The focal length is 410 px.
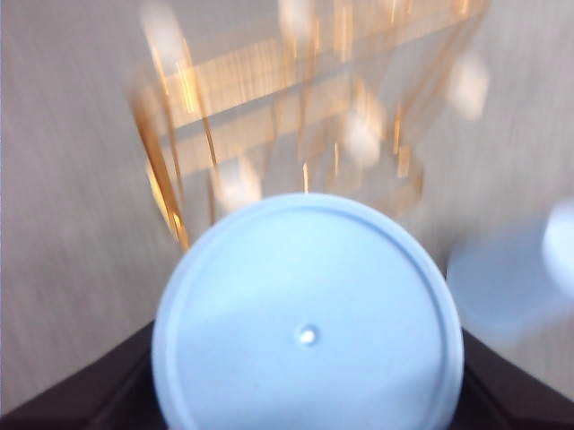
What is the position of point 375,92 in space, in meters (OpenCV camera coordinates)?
(0.084, -0.133, 0.445)

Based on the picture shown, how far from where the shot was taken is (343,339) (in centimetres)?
7.9

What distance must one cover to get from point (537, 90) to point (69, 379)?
1.802 ft

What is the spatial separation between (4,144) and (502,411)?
429 millimetres

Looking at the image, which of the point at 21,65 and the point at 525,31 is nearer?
the point at 21,65

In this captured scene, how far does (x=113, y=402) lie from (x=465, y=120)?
45.6 centimetres

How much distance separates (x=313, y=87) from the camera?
17.14 inches

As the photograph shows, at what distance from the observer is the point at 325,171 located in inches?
15.67

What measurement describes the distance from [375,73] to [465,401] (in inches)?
16.95

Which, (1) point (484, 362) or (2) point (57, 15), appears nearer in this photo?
(1) point (484, 362)

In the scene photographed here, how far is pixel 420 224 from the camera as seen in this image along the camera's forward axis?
0.39 meters

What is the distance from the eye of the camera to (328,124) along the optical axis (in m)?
0.42

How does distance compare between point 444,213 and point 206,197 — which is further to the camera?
point 444,213

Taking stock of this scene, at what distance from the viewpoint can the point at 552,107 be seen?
0.47 m

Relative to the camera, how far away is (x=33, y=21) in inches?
16.56

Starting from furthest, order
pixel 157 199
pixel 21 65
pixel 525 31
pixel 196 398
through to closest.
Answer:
pixel 525 31 → pixel 21 65 → pixel 157 199 → pixel 196 398

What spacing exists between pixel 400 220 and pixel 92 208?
27.7 centimetres

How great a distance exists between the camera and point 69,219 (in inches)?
13.55

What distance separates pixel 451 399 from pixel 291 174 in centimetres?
32.7

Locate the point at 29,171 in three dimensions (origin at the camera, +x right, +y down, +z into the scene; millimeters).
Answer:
(-235, -37, 356)

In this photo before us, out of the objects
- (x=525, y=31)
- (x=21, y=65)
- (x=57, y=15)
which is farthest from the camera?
(x=525, y=31)

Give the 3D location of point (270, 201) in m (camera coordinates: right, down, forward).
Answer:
(-0.006, -0.003, 0.084)

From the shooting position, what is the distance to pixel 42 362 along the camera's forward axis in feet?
0.98
